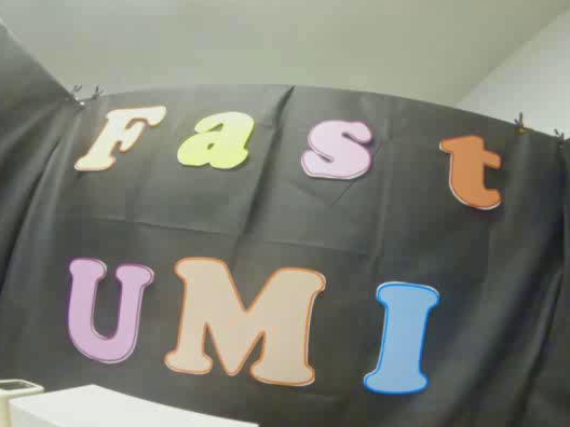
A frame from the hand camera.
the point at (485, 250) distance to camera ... 79 centimetres
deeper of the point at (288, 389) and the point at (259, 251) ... the point at (259, 251)
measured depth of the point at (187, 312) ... 77 centimetres
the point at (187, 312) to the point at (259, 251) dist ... 24 centimetres
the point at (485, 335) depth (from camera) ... 67 centimetres
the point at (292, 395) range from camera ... 68 centimetres
